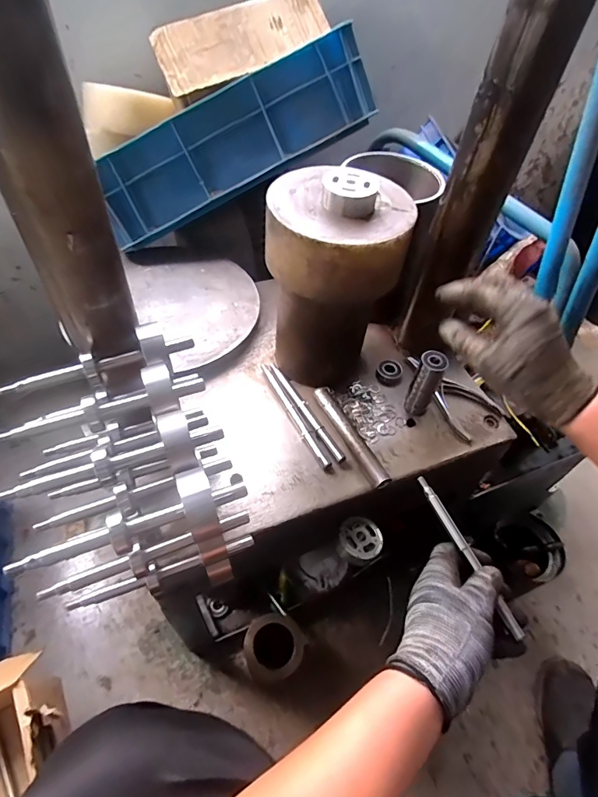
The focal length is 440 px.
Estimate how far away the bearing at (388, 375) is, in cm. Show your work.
Edges: (375, 373), (402, 373)
Physical span ≈ 3.6 cm
Apparent span = 402 − 375 = 27 px
Distance from the camera = focal length × physical span / apparent span = 440 × 3.6 / 27 = 58.7 cm
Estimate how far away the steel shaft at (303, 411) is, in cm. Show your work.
Edges: (267, 365), (337, 464)
Physical span ≈ 14.8 cm
Apparent span = √((337 − 267)² + (464 − 365)²) = 121 px
Distance from the camera = focal length × physical span / apparent span = 440 × 14.8 / 121 = 53.8 cm
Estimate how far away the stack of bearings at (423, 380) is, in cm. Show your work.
Edges: (439, 351), (408, 418)
Physical span ≈ 8.8 cm
Apparent span = √((439 − 408)² + (418 − 351)²) = 74 px
Distance from the camera = focal length × physical span / apparent span = 440 × 8.8 / 74 = 52.3 cm
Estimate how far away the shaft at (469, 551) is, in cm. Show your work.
Edges: (420, 476), (522, 641)
Physical span ≈ 18.8 cm
Apparent span = √((522 − 420)² + (641 − 476)²) = 194 px
Distance from the camera = focal length × physical span / apparent span = 440 × 18.8 / 194 = 42.6 cm
